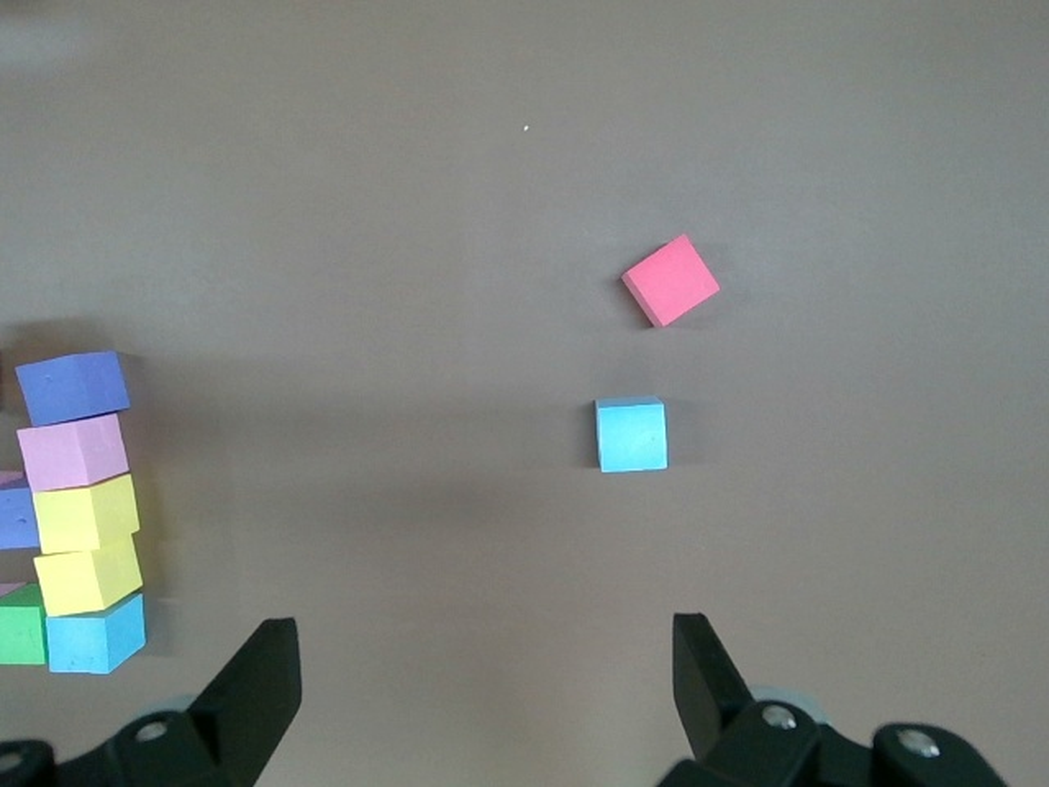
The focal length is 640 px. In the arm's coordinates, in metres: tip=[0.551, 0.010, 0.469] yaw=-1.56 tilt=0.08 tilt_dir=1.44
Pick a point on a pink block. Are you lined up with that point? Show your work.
Pink block: pixel (672, 279)
Where the gripper would land: (552, 407)
Offset right in the image ≈ 0.107 m
Offset up in the image ≈ 0.119 m
Image right, in the arm's axes = (cos(yaw), sin(yaw)) = (cos(-1.56), sin(-1.56)) = (0.011, -1.000)
Image up, in the arm's axes = (-sin(yaw), cos(yaw)) = (1.000, 0.011)
Move = offset right * image right + offset up * image up = 0.107 * (0.011, -1.000) + 0.119 * (1.000, 0.011) = (0.120, -0.106) m
Target = tip + move = (0.551, 0.010) + (0.120, -0.106) = (0.671, -0.096) m
Length of the move = sqrt(0.120^2 + (-0.106)^2) = 0.160 m
Lined up (within 0.02 m)? 0.160 >= 0.02, so no
